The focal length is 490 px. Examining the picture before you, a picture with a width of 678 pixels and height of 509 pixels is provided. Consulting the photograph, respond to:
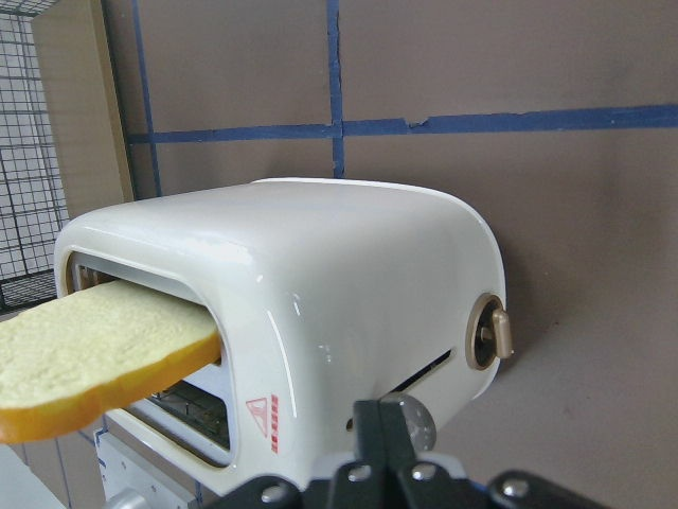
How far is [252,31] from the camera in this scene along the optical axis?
36.8 centimetres

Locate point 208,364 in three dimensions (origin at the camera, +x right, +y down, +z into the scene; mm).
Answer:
(-58, 48, 208)

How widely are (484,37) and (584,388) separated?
19.7cm

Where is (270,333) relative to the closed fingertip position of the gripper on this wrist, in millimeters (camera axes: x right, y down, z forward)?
(-37, -31, 13)

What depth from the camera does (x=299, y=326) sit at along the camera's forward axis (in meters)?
0.172

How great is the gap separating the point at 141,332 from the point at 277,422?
76 mm

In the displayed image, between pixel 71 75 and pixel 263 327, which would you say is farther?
pixel 71 75

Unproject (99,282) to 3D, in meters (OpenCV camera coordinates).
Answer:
(-0.137, 0.017, 0.273)

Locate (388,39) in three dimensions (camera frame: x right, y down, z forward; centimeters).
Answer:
(2.6, -12.9, 29.8)

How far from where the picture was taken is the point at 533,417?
0.955ft

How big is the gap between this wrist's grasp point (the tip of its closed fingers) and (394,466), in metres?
0.040

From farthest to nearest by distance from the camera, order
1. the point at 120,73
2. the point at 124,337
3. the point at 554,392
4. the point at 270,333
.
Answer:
the point at 120,73 > the point at 554,392 > the point at 124,337 > the point at 270,333

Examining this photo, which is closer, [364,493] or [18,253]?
[364,493]

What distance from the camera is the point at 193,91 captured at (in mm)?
430

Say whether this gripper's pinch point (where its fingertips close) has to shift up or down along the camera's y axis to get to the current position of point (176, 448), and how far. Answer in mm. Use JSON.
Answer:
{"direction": "down", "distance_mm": 35}

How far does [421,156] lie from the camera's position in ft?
0.986

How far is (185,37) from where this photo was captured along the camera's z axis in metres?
0.420

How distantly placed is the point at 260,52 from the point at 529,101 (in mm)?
209

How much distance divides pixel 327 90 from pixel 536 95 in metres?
0.142

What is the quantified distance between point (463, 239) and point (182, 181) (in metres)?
0.316

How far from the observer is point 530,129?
0.840ft

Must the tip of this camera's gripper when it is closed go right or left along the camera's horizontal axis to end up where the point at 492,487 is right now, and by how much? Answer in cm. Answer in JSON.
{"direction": "right", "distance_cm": 2.1}

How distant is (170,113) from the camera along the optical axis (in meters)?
0.460

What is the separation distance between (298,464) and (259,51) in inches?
11.86

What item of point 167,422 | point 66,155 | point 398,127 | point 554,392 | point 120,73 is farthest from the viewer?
point 66,155

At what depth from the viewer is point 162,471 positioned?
0.643 meters

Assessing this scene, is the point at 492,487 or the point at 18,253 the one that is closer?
the point at 492,487
